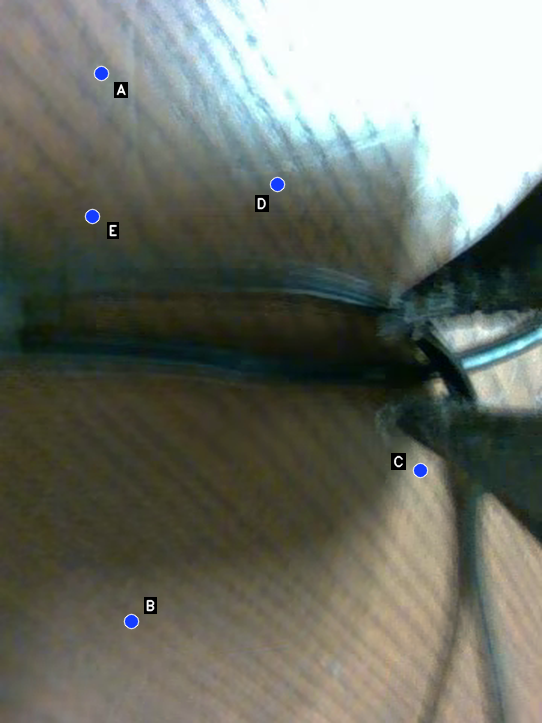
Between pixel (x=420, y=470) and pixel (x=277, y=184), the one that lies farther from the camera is pixel (x=420, y=470).
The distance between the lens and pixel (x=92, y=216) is 3 inches.
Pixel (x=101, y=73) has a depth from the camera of 3 inches.
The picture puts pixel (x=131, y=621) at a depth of 4 inches.
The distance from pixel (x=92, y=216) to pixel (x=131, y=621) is 3 inches.
